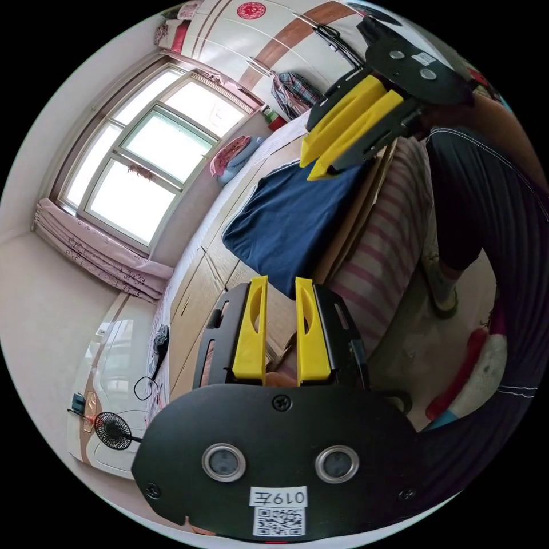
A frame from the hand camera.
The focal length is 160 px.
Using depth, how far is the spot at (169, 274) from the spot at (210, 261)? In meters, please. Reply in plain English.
Taking depth into account, the spot at (169, 274) and the spot at (210, 261) are 2.231m apart.
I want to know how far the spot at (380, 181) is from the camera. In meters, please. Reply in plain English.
The spot at (380, 181) appears at a camera distance of 0.260m.
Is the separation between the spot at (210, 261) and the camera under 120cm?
yes
